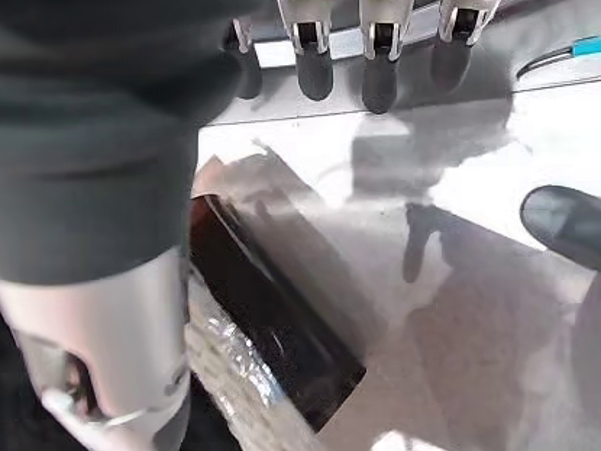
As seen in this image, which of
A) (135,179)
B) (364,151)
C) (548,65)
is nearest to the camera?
(135,179)

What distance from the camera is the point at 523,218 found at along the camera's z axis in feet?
1.723

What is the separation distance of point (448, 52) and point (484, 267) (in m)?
0.446

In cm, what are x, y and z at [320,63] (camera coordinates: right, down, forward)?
(0.8, -6.2, 17.2)

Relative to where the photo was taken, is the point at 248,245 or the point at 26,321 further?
the point at 248,245

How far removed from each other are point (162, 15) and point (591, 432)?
0.626 m

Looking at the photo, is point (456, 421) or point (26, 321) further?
point (456, 421)

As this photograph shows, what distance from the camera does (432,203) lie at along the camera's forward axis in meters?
0.572

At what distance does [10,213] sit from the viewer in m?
0.060

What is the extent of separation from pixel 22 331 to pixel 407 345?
0.558m

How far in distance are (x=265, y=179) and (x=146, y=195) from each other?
60.0 centimetres

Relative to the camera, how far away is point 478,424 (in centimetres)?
55.5

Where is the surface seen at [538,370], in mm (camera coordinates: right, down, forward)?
(277, 168, 528)

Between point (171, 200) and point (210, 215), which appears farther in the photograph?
point (210, 215)

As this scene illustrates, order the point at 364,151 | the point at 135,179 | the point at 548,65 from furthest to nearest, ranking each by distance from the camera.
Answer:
1. the point at 364,151
2. the point at 548,65
3. the point at 135,179

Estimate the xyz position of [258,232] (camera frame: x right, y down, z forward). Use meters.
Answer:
(-0.061, 0.010, 0.668)

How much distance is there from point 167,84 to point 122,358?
4.8cm

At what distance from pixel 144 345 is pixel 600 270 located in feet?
1.756

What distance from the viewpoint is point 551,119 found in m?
0.518

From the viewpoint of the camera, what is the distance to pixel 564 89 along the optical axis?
51.1 cm

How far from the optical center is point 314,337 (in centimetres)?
56.9

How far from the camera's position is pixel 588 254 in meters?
0.484

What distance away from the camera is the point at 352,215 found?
612 mm
